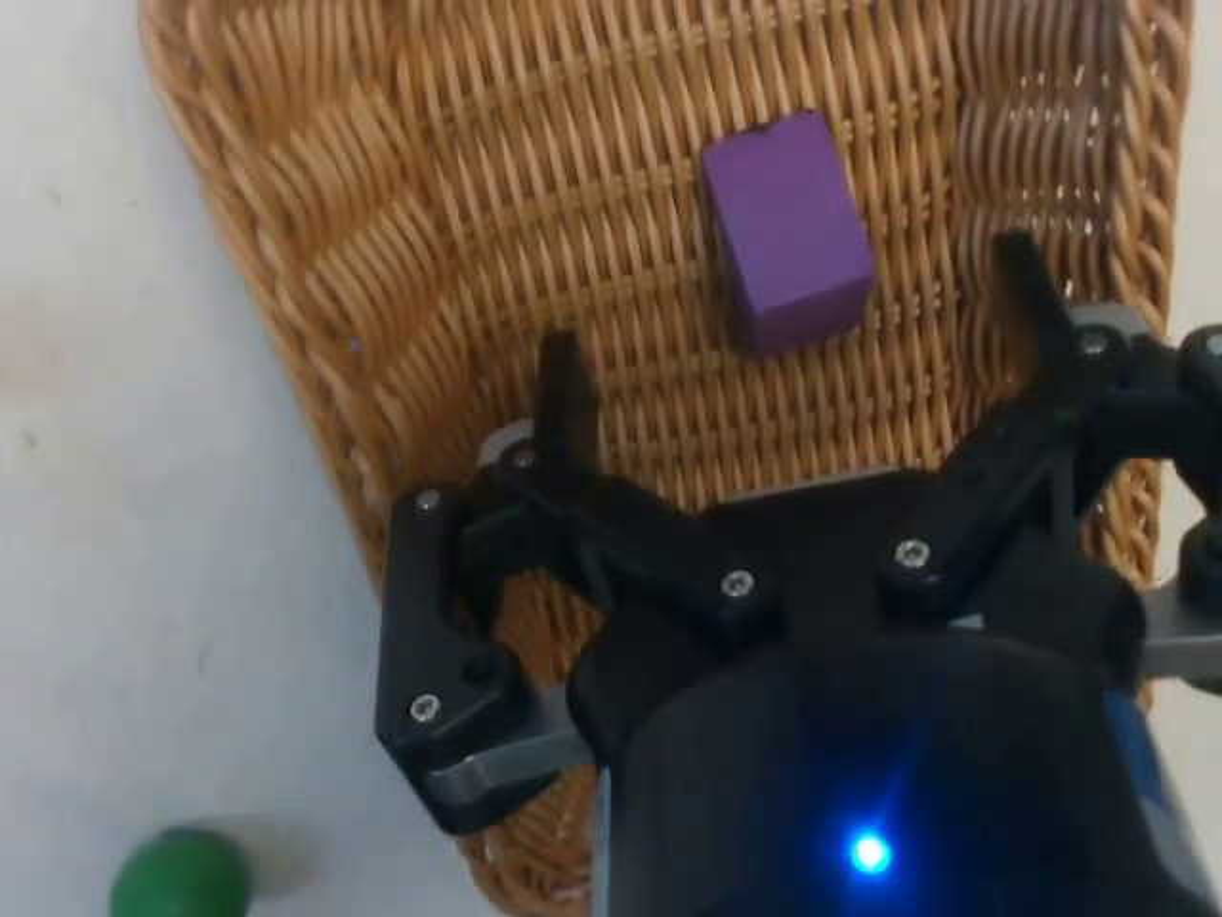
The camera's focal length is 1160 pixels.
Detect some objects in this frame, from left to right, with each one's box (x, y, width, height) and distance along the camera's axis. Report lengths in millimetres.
- green ball: [109, 829, 143, 88], 378 mm
- brown wicker basket: [141, 0, 1050, 915], 278 mm
- purple block: [703, 113, 171, 242], 273 mm

